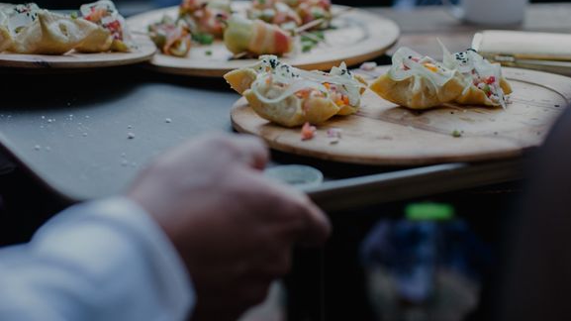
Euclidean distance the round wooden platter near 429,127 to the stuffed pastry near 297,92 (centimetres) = 12.2
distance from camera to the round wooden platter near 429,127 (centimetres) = 104.2
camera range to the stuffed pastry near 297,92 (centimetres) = 105.0
